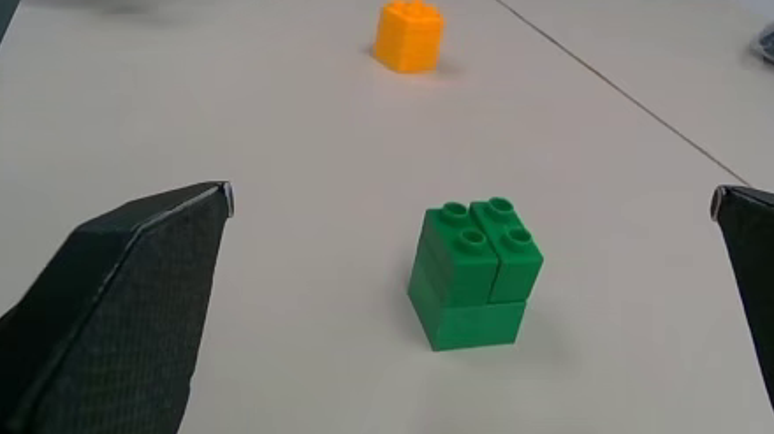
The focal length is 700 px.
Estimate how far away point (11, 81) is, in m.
0.34
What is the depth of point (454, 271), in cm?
21.6
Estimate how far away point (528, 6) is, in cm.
67.0
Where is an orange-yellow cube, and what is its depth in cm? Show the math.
Position in the image: (410, 30)
Edges: (379, 29), (440, 41)
Size in pixels = sqrt((440 - 379)^2 + (41 - 29)^2) = 62 px
Actual size ≈ 4.0 cm
Depth = focal length * actual size / size in pixels = 700 * 4.0 / 62 = 45.2 cm
